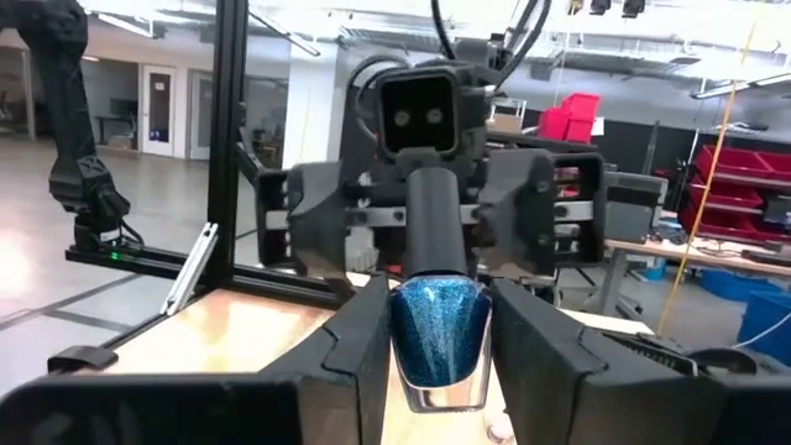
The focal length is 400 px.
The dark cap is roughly 1.5 cm across.
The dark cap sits 10.3 cm from the camera.
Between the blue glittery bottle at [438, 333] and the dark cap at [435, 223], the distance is 2.9 cm.
